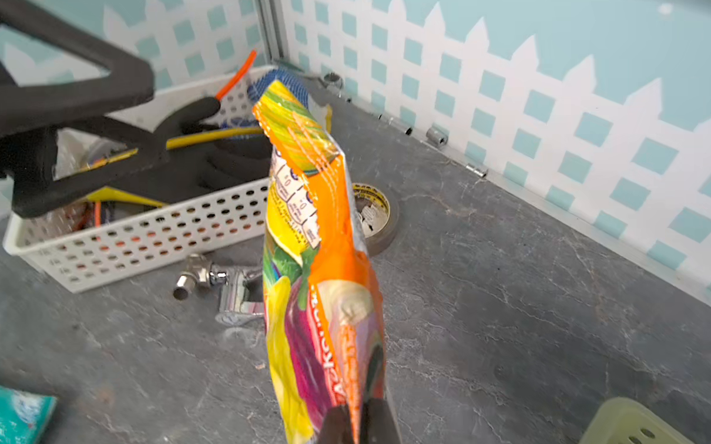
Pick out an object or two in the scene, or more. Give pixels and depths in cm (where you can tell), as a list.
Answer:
- white tool basket [141,236]: 39.7 cm
- orange candy bag [319,248]

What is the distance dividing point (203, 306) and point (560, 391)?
0.347 meters

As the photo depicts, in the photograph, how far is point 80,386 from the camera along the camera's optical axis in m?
0.365

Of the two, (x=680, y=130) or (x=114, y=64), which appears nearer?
(x=114, y=64)

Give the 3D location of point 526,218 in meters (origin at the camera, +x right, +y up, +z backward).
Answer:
(0.200, 0.004, -0.460)

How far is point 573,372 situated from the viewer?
1.159ft

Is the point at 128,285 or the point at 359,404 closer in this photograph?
the point at 359,404

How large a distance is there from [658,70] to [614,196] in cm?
13.6

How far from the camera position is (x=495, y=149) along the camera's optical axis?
52.1 centimetres

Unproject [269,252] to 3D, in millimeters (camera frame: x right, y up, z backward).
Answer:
(-28, -9, -129)

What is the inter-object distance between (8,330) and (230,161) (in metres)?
0.273

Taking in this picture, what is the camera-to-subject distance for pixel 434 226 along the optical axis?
459 mm

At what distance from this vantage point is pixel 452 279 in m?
0.416

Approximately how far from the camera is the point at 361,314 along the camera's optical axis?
91mm

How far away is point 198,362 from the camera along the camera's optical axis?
37.4 cm

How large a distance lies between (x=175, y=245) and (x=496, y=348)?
1.111 ft

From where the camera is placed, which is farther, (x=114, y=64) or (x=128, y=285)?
(x=128, y=285)

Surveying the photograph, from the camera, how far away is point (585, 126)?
422 millimetres
